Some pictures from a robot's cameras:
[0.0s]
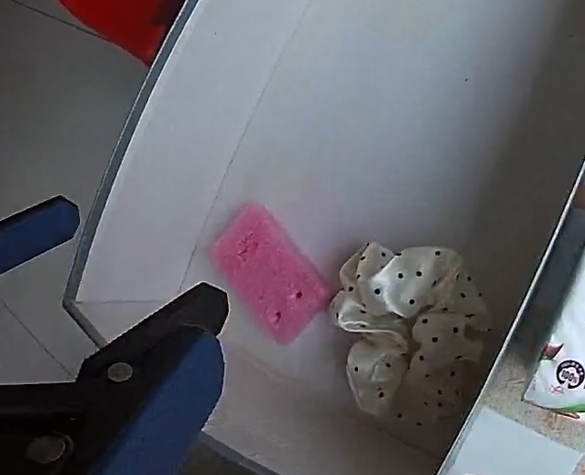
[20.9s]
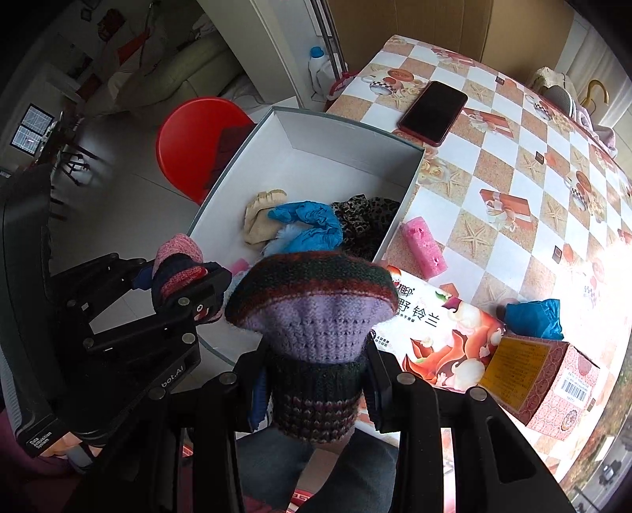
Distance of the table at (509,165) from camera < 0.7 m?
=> yes
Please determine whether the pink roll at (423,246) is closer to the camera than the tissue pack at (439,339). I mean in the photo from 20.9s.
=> no
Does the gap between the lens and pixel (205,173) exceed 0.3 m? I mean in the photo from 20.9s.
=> yes
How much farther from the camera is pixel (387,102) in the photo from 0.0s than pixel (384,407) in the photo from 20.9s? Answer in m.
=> 0.236
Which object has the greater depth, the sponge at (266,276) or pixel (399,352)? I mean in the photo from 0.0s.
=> sponge at (266,276)
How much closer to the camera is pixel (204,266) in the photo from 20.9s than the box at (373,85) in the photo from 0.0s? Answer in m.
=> 0.166
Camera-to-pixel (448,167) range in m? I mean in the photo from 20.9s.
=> 0.297
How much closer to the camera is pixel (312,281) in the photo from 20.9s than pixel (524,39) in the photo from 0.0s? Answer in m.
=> 0.189
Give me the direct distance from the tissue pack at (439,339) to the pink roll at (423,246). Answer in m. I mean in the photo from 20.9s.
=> 0.101
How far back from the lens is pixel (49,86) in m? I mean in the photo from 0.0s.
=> 1.322
